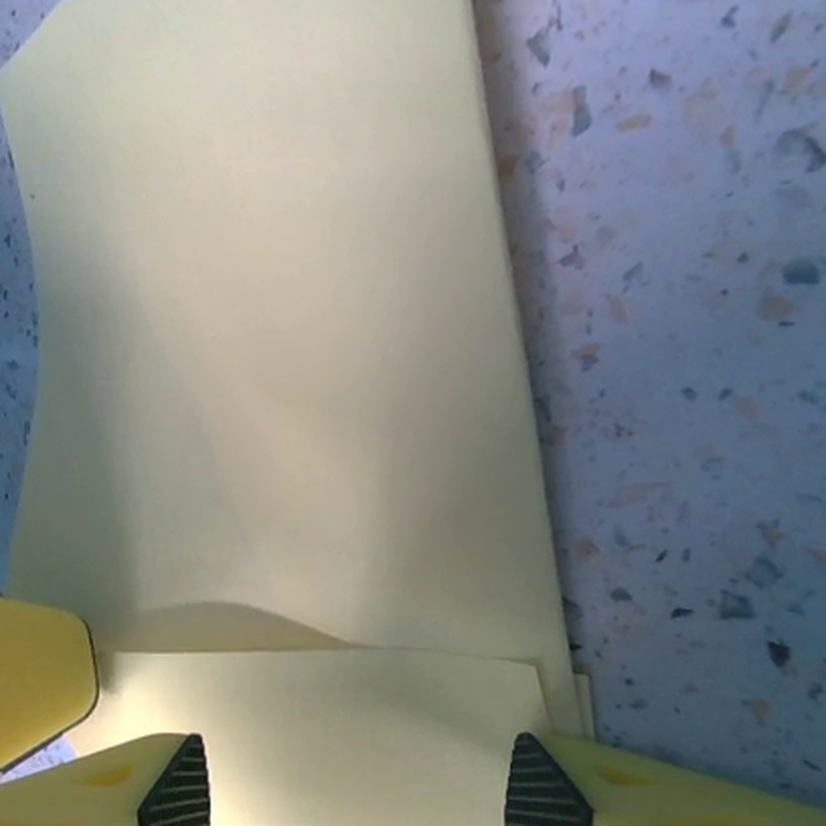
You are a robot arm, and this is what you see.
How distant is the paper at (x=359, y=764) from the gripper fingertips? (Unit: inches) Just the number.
0.7
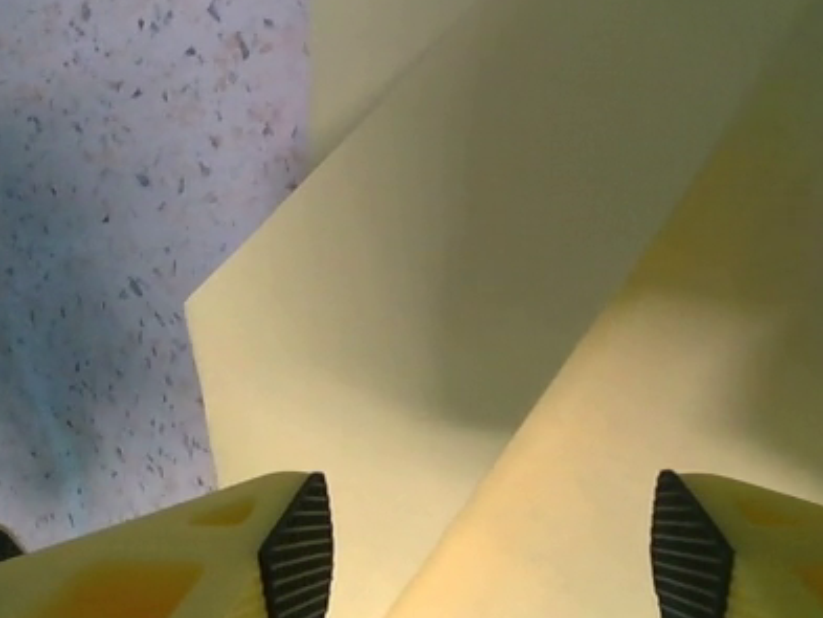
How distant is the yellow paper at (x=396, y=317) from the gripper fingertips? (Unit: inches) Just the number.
1.1
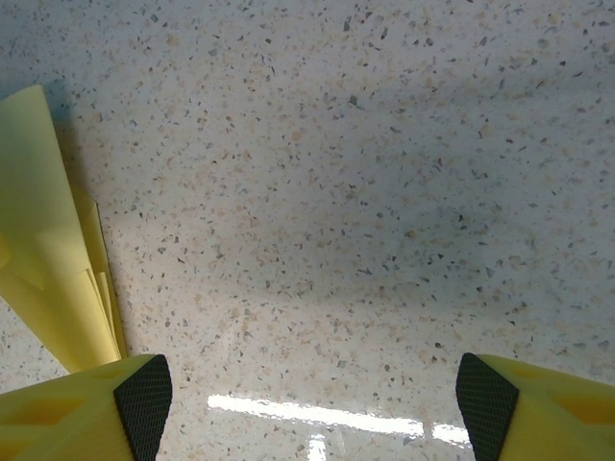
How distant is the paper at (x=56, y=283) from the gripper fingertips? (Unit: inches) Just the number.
6.5
